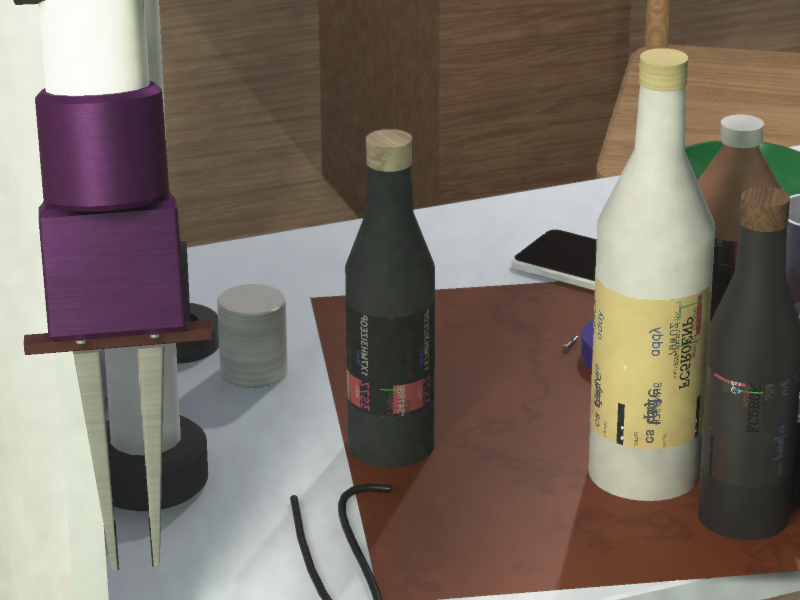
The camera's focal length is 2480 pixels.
What's the camera's distance to the cylinder located at [252, 335]?
[A] 1.77 m [B] 1.00 m
=> [A] 1.77 m
Which would the camera see as farther away: pixel [586, 310] or the bottle located at [652, 303]?
[A] the bottle located at [652, 303] [B] pixel [586, 310]
=> [B] pixel [586, 310]
Is pixel [797, 415] more distant from the camera than 2.1 m?
[A] No [B] Yes
=> [A] No
what is distance of pixel [768, 156] to the camera
[A] 2.11 m [B] 3.53 m
=> [A] 2.11 m
What's the depth of pixel [307, 320] in this frame?
[A] 1.18 m [B] 1.89 m
=> [B] 1.89 m
From the viewpoint of this shot, is pixel [528, 535] under 0.82 m away?
[A] No [B] Yes
=> [A] No
Work out how far pixel [375, 568] is from the camera's viewpoint.
[A] 2.95 m [B] 1.58 m [C] 5.52 m [D] 10.33 m
=> [B] 1.58 m
How far is pixel [766, 426] from where the picture was taken?
[A] 1.57 m [B] 0.85 m [C] 2.89 m
=> [A] 1.57 m
